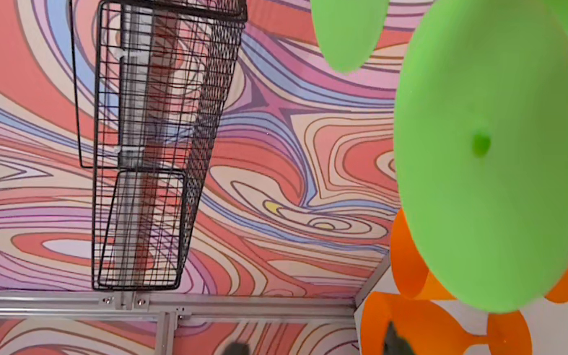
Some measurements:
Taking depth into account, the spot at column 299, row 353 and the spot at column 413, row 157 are 94.2 centimetres apart.
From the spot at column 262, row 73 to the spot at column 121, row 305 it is 58.4 centimetres.
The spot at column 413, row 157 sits 15.3 centimetres from the camera.
